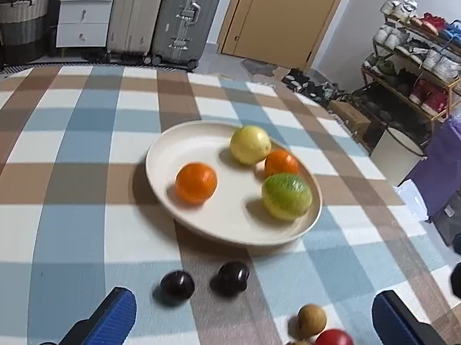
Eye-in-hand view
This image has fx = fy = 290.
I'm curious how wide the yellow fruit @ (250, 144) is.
1.9 inches
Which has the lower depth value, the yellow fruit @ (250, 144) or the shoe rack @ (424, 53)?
The yellow fruit
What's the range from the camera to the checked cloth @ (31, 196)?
8.3 inches
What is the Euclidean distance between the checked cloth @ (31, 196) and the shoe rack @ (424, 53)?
68.5 inches
